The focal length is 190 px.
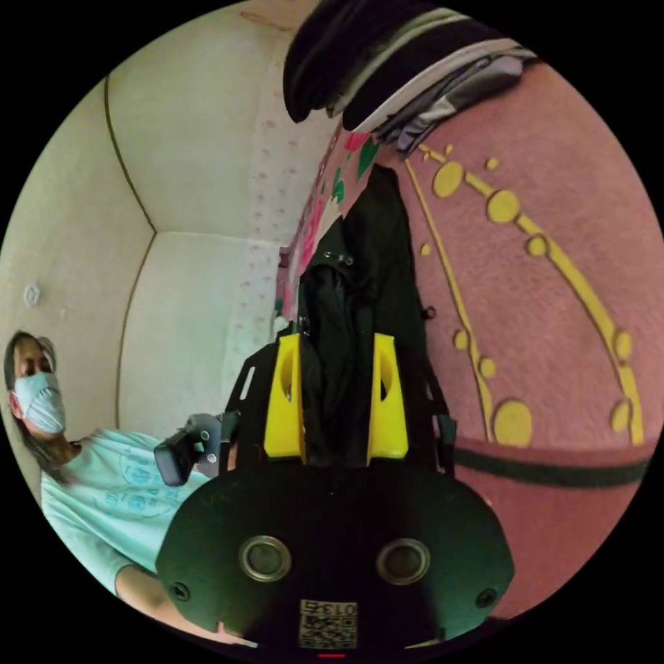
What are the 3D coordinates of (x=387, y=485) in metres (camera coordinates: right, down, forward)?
(0.015, 0.041, 0.044)

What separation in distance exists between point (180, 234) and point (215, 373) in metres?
1.604

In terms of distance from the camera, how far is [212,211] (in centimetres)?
142.0

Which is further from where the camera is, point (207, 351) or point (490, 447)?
point (207, 351)

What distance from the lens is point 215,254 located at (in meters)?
1.745

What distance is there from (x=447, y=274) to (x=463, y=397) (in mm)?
120

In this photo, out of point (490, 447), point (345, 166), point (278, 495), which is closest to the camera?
point (278, 495)

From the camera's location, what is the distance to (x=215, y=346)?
1771mm

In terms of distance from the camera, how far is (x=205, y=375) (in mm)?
1727

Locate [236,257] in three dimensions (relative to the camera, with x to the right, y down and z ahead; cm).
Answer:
(-105.5, -86.4, 183.3)

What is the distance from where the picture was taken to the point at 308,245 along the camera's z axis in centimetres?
105.9

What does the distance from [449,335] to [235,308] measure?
2056 mm

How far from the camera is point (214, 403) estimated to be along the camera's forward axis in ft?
5.758

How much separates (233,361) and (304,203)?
5.525 ft

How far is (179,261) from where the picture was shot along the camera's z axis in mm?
1597

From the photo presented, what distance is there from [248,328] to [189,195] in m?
1.454

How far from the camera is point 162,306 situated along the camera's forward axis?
5.073ft

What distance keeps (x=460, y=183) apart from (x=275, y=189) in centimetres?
172.3

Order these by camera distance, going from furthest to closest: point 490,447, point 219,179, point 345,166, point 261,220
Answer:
point 261,220, point 219,179, point 345,166, point 490,447

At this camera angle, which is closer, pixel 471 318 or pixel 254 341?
pixel 471 318

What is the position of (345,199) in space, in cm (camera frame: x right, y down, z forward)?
(3.6, -43.3, 51.8)

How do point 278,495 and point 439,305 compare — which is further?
point 439,305

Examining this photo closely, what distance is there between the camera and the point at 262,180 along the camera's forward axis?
121.9 cm
